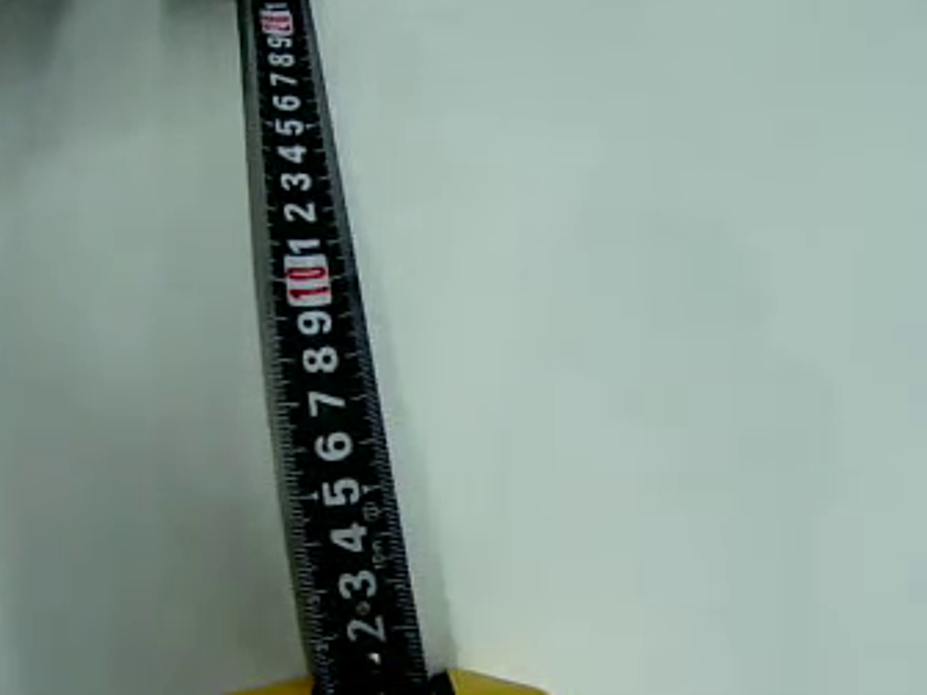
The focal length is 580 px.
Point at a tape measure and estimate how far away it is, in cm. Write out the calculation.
Location: (332, 453)
Edges: (266, 361), (369, 343)
Size in the image = sqrt((369 - 266)**2 + (361 - 343)**2) = 105 px
True size ~ 2.3 cm
Distance = focal length * true size / size in the image = 580 * 2.3 / 105 = 12.7 cm
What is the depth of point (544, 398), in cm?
13.6
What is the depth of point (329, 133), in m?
0.14
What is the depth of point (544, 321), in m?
0.14
